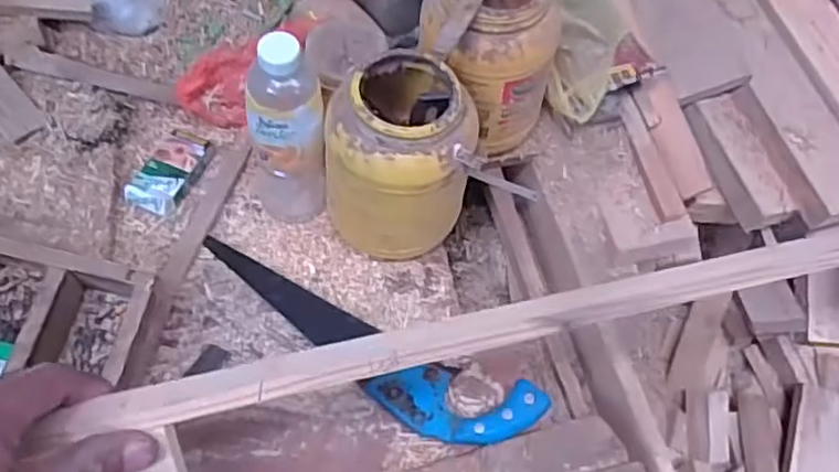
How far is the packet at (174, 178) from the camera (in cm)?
87.2
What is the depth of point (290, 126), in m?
0.718
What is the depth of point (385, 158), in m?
0.704
